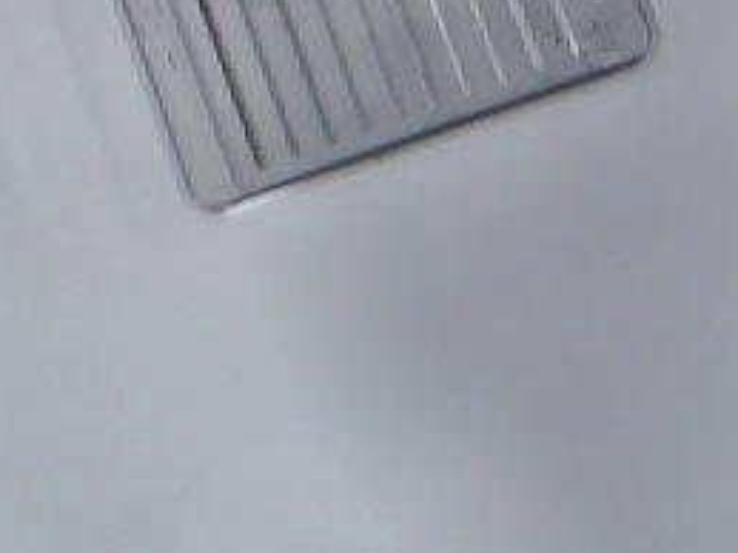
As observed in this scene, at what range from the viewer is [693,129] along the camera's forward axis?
40.8 cm

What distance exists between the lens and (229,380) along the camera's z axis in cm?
41.4

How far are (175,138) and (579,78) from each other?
12.1 cm

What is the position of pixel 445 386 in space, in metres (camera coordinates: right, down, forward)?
(0.022, 0.032, 0.410)

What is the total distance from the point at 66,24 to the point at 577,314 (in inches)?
6.87

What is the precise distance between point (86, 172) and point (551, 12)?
14.6cm

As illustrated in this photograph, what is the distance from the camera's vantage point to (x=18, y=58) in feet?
1.385

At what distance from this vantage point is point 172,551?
1.356 feet

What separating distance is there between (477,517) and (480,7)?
0.149m

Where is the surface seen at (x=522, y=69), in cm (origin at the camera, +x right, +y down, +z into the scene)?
(4.6, -6.1, 41.2)

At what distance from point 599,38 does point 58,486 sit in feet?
0.674

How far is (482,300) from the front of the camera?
0.410 meters

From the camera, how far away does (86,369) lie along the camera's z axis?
0.417 m

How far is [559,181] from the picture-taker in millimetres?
410

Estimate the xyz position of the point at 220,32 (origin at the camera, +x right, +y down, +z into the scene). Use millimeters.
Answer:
(-44, -73, 418)

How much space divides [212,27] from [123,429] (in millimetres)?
121

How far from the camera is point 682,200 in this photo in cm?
40.7

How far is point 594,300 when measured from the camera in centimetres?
40.8
